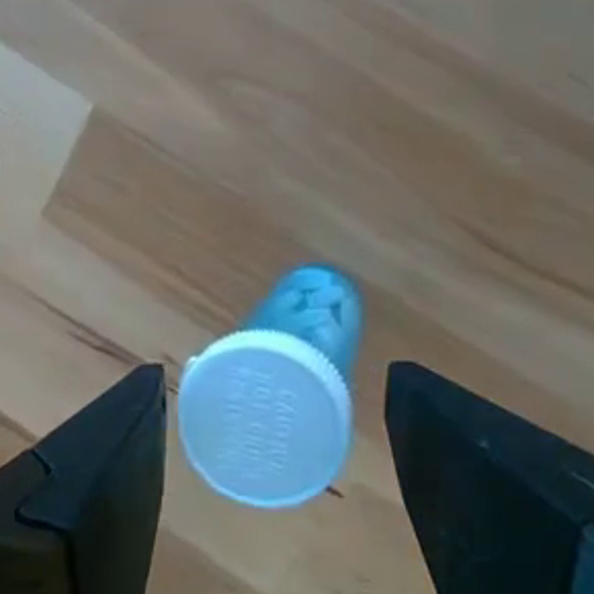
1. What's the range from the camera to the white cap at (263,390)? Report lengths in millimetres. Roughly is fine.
94
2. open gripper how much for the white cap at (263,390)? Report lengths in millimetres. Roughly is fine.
25
